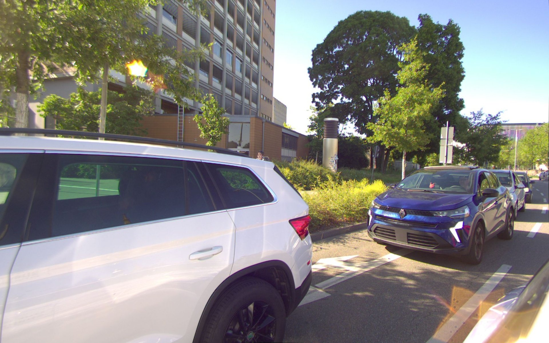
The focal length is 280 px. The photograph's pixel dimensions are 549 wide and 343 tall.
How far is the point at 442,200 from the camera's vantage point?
4554mm

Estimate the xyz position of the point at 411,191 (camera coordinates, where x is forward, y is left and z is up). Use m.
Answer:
(5.30, -2.62, -0.41)

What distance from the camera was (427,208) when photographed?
14.9ft

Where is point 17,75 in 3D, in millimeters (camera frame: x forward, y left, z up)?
(3610, 3225, 1139)

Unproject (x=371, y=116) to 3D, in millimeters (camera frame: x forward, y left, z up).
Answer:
(30676, -10870, 5393)

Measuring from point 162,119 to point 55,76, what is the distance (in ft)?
72.0

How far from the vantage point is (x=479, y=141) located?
1941 cm

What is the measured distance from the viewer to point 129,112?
2040cm

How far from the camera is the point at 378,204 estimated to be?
5.12 meters

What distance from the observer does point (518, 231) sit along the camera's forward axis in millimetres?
7044

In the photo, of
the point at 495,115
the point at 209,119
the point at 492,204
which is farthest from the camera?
the point at 495,115

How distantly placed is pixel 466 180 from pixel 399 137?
21.0 feet

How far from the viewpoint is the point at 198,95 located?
192 inches

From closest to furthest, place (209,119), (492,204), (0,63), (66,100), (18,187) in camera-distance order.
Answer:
(18,187)
(0,63)
(492,204)
(209,119)
(66,100)

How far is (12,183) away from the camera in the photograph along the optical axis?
52.7 inches

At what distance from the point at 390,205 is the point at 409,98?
7.72 meters

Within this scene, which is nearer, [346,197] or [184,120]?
[346,197]

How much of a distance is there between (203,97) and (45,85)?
8.15 feet

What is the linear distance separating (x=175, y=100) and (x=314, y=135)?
1852cm

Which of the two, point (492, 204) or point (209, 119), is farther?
point (209, 119)

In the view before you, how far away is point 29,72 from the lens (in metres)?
4.22

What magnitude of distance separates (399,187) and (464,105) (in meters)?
30.1

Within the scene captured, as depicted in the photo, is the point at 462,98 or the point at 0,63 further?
the point at 462,98
